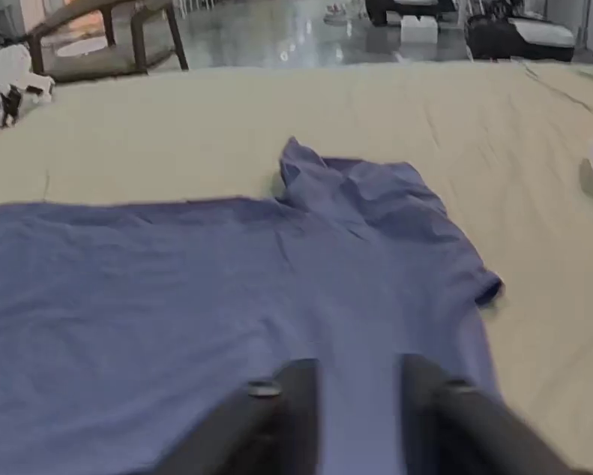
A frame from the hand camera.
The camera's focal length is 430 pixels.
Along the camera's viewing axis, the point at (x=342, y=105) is 76 centimetres out.
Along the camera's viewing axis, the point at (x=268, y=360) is 34 centimetres out.
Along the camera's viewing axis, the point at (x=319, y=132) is 67 centimetres out.
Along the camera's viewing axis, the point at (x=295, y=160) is 52 centimetres out.
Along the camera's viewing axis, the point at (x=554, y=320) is 32 centimetres out.
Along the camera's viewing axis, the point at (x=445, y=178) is 52 centimetres out.
